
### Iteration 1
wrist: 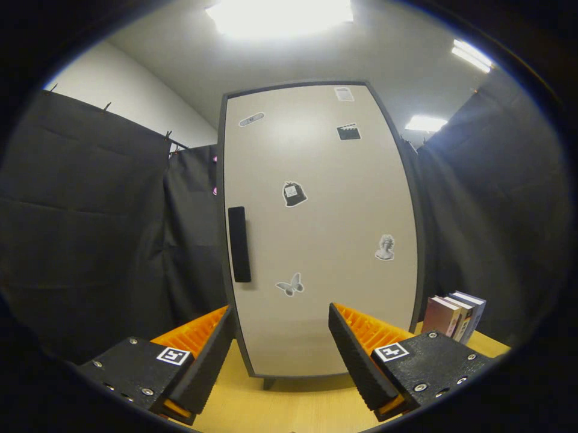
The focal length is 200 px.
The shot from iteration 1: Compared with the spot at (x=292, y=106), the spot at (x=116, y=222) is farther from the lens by thirteen inches.
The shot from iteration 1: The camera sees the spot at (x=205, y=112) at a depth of eighty-seven inches.

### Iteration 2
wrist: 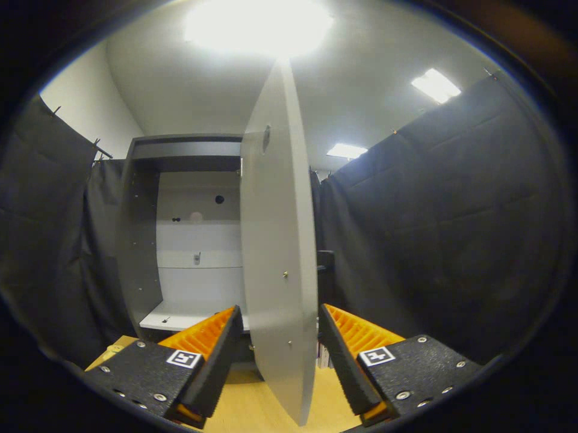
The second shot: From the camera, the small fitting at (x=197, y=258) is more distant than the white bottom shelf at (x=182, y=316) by eight inches.

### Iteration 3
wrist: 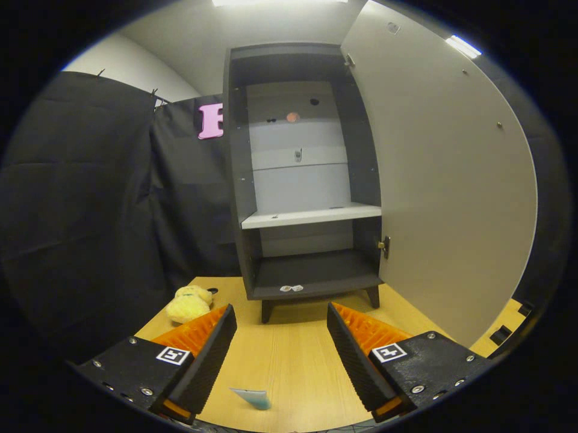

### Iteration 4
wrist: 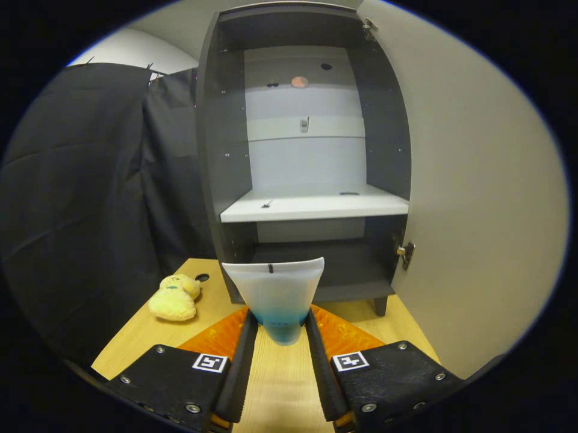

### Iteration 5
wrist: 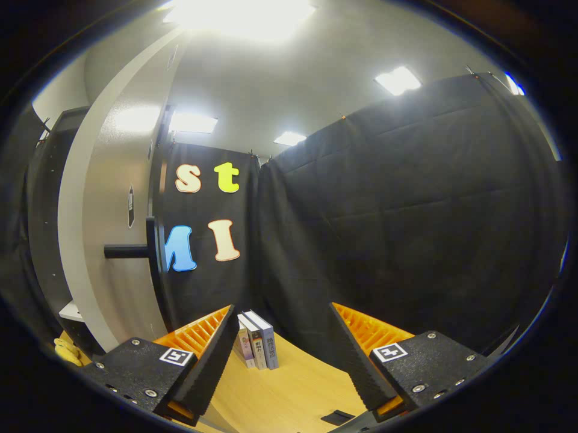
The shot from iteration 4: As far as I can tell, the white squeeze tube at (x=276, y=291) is four inches from the camera.
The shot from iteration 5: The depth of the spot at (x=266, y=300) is fifty inches.
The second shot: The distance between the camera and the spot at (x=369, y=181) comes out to forty-seven inches.
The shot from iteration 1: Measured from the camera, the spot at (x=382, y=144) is thirteen inches away.
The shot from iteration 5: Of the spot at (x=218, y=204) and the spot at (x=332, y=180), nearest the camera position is the spot at (x=332, y=180).
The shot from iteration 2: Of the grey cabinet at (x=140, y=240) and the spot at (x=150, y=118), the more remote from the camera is the spot at (x=150, y=118).
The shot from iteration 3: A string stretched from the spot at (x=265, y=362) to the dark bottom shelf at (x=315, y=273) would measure eleven inches.
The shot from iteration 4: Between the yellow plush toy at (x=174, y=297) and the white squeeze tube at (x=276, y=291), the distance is seventeen inches.
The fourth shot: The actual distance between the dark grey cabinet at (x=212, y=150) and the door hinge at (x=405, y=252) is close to fifteen inches.
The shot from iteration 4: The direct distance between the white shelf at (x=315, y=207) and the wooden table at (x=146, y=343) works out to twenty-one inches.
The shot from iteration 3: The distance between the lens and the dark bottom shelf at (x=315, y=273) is nineteen inches.
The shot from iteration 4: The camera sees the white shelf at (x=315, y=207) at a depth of thirteen inches.
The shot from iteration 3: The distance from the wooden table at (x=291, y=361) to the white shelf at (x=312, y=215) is fourteen inches.
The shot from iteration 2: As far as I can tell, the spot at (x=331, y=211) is sixty-two inches from the camera.
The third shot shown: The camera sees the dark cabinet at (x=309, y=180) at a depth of twenty-six inches.
